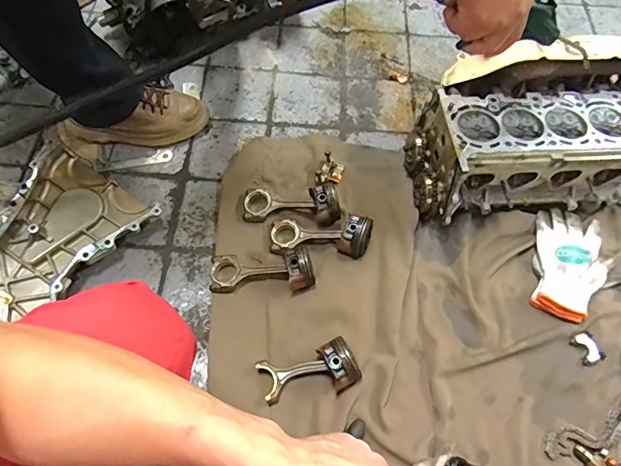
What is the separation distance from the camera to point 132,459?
326 mm

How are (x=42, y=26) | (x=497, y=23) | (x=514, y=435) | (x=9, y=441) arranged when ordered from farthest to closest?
(x=514, y=435) → (x=42, y=26) → (x=497, y=23) → (x=9, y=441)

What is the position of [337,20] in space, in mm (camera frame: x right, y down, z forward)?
(60, -484, 1032)

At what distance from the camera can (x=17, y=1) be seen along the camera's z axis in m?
0.559

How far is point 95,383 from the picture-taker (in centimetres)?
31.5

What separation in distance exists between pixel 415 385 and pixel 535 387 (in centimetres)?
18.8

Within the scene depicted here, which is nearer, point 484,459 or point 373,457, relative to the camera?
point 373,457

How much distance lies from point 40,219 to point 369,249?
559mm

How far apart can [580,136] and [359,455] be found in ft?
2.007

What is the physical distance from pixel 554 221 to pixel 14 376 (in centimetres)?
81.2

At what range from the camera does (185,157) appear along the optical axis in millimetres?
866

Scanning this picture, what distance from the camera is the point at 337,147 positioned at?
2.935ft

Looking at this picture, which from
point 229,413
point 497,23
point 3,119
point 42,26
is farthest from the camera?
point 3,119

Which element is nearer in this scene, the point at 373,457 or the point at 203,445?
the point at 203,445

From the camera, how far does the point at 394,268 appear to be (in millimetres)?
783

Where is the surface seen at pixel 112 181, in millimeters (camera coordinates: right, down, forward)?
(-358, -93, 806)

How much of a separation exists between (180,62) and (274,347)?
648 millimetres

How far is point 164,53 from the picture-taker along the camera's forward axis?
97.9 cm

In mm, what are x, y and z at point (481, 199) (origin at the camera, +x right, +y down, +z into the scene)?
(290, -57, 781)

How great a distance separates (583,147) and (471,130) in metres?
0.171

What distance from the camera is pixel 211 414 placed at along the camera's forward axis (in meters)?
0.344

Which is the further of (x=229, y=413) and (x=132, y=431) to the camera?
(x=229, y=413)

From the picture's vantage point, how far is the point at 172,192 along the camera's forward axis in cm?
83.4
